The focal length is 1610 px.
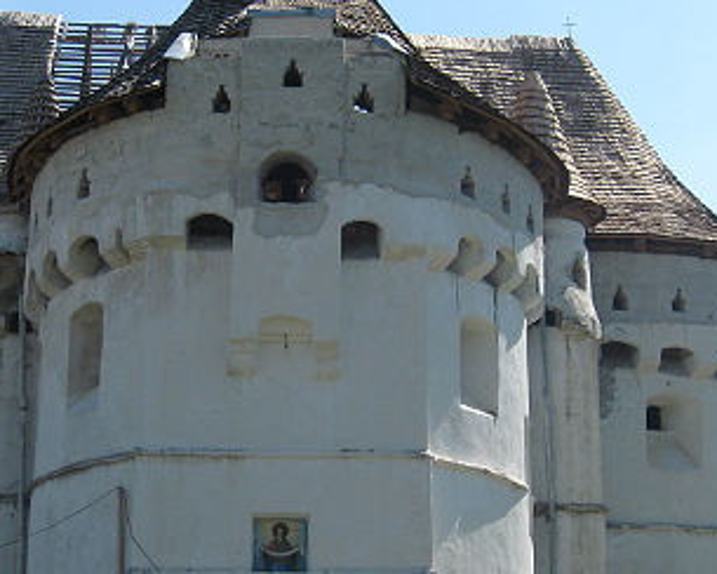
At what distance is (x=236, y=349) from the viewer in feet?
63.2

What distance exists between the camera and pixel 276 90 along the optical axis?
2012cm

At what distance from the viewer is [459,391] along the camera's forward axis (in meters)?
20.3

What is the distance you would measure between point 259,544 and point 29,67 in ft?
48.5

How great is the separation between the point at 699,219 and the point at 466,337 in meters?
7.68

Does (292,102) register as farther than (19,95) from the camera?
No

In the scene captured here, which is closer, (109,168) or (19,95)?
(109,168)

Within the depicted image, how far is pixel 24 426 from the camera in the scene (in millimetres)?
23230

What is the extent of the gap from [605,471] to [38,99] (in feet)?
35.6

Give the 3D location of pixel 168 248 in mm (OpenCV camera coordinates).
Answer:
(-2349, -481, 19781)

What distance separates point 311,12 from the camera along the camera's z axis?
2073 cm

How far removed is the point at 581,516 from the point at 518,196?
16.0ft

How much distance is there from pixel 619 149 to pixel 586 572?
888cm

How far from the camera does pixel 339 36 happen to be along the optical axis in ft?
69.4

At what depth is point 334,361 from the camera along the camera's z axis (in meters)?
19.4

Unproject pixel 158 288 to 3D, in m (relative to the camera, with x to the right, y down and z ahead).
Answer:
(-2.46, 0.01, 19.70)

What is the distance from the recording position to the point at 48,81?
26562mm

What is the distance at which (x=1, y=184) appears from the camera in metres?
24.4

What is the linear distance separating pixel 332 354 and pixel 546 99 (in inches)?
305

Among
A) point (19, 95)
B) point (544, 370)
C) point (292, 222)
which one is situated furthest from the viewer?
point (19, 95)

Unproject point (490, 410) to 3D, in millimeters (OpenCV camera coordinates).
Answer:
(1693, 1593, 20890)

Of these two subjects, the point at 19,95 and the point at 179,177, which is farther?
the point at 19,95

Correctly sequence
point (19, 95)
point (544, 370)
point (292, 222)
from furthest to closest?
point (19, 95)
point (544, 370)
point (292, 222)
